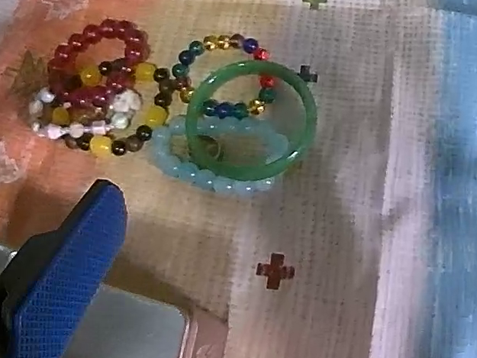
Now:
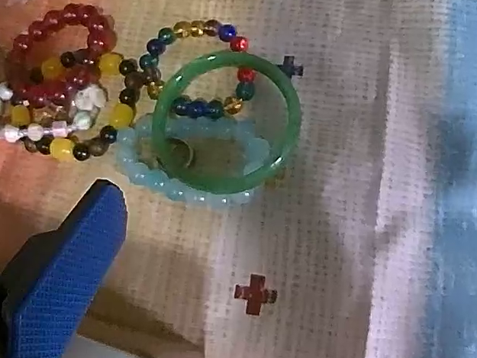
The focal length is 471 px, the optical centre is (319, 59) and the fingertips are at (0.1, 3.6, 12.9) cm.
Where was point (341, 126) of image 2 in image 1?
[352, 124]
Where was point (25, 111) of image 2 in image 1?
[65, 113]
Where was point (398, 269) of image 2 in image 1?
[402, 247]
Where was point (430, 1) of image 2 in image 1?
[428, 18]
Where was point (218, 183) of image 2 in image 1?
[243, 173]
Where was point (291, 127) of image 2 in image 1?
[308, 125]
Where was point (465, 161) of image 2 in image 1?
[460, 154]
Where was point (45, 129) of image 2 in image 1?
[85, 127]
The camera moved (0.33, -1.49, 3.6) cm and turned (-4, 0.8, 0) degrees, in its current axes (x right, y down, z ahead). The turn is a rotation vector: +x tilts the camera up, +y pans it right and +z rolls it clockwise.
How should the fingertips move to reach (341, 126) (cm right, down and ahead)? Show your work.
In image 1: (352, 124)
Lens distortion: small
Corrected for the turn = (352, 124) rotated by (4, -0.8, 0) degrees = (345, 91)
Disparity in y = 91 - 126 = -35 px
Pixels from centre = 91 - 59 = 32 px
Depth = (focal length * move down - pixels from centre * move ahead) / disparity = (471 * (-1.49) - 32 * 3.6) / (-35) = (-701.79 - 115.2) / (-35) = -816.99 / (-35) = 23.3 cm
Right of the camera = (x - centre x) * depth / focal length = (341 - 319) * 23.3 / 471 = 1.1 cm
Down from the camera = (y - centre y) * depth / focal length = (126 - 59) * 23.3 / 471 = 3.3 cm
From the fingertips = (right, down, depth) - fingertips = (1.1, 3.3, 23.3) - (0.1, 3.6, 12.9) = (1.0, -0.3, 10.4) cm
Between the fingers? no
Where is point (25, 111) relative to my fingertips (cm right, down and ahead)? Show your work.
In image 1: (65, 113)
Lens distortion: too large to triangulate
Depth ~ 23.2 cm
Right of the camera ~ -16.9 cm
Down from the camera ~ 3.0 cm
From the fingertips = (right, down, depth) - fingertips = (-16.9, 3.0, 23.2) - (0.1, 3.6, 12.9) = (-17.0, -0.6, 10.3) cm
Between the fingers? no
